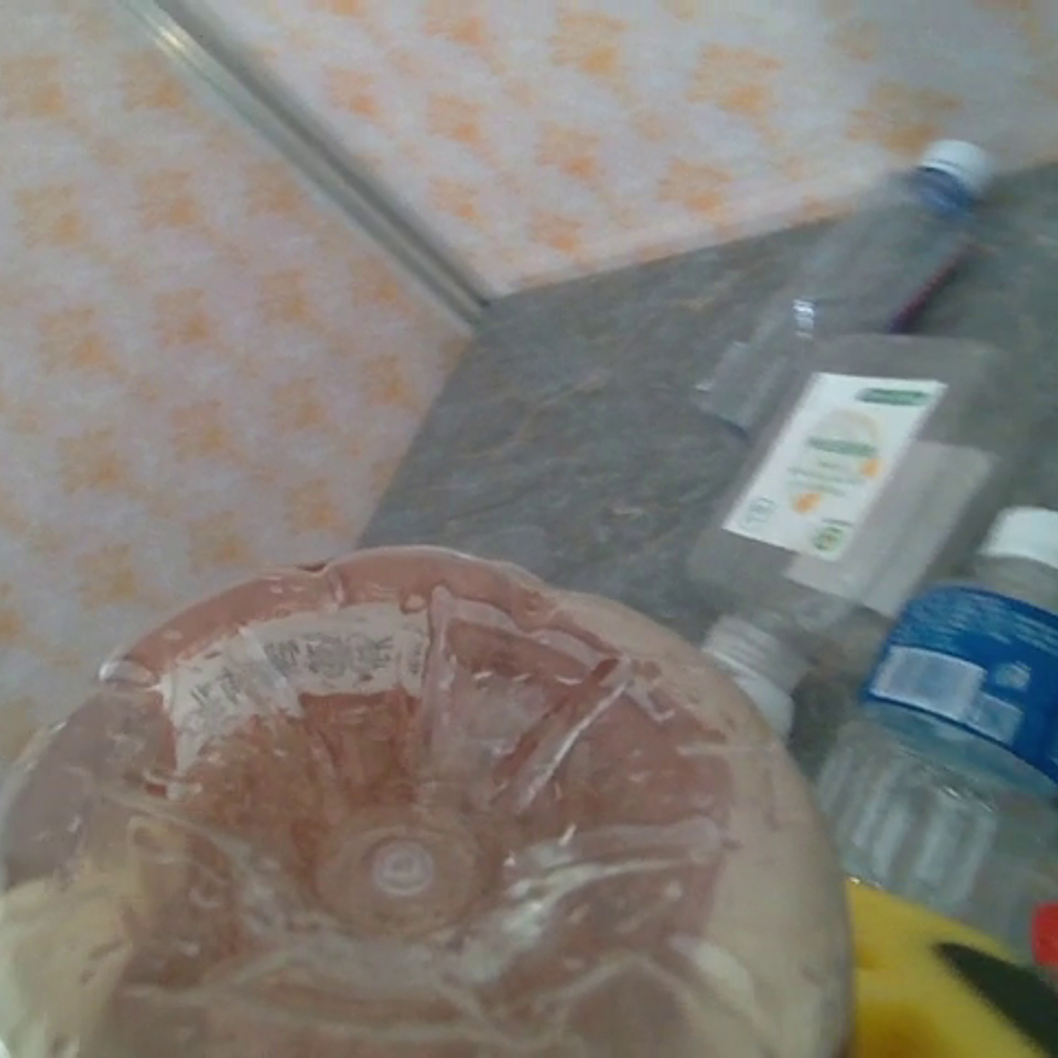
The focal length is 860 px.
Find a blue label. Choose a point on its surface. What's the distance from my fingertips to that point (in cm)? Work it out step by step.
Where the fingertips would meet: at (409, 845), depth ≈ 9.3 cm
Blue label: at (977, 660), depth ≈ 26.9 cm
Ahead = object depth - fingertip depth = 26.9 - 9.3 = 17.6 cm
Right of the fingertips ≈ 18.0 cm
Down from the fingertips ≈ 0.8 cm
Total distance = √(ahead² + right² + down²) = √(17.6² + 18.0² + 0.8²) = 25.2 cm
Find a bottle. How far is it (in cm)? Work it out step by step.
Pixel: (884, 258)
Opposite edges: (741, 428), (977, 148)
Span in pixels = √((977 - 741)² + (428 - 148)²) = 366 px
True span ≈ 17.6 cm
Depth = focal length × true span / span in pixels = 860 × 17.6 / 366 = 41.4 cm
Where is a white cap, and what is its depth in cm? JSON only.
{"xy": [1050, 538], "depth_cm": 28.9}
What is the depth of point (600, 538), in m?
0.524
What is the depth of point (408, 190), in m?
0.760
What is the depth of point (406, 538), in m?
0.693
